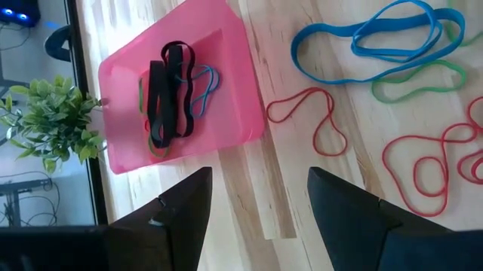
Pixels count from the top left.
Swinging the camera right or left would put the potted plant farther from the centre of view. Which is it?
right

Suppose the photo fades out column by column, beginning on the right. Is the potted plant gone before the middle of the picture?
no

